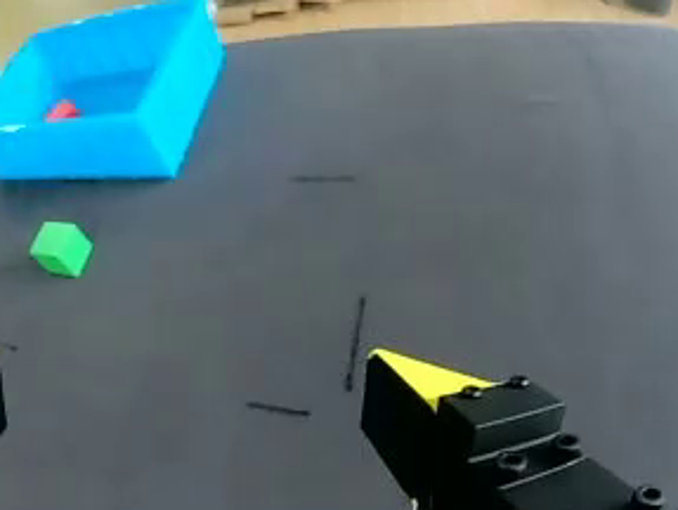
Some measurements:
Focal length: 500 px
1. How far does the green cube lie from the point of view of this shot in mm?
325 mm.
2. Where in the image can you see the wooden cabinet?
I don't see any wooden cabinet in this image.
